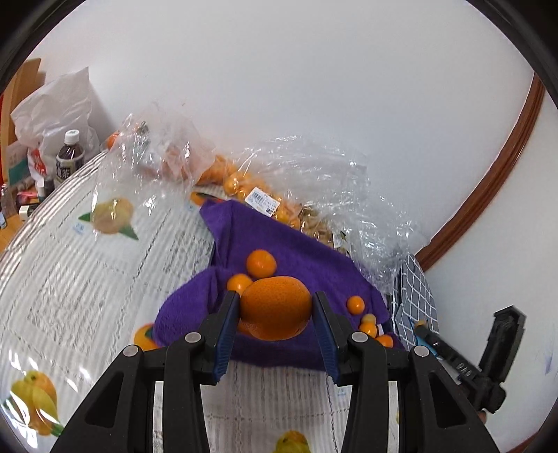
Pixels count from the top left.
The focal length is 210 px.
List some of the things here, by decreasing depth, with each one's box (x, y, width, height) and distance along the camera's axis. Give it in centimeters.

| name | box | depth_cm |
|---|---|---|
| black grid-patterned bag | [390, 255, 49, 96] | 45.9 |
| clear plastic bag | [223, 136, 204, 158] | 44.6 |
| purple towel | [153, 201, 236, 169] | 31.7 |
| clear plastic bag | [80, 104, 134, 136] | 25.2 |

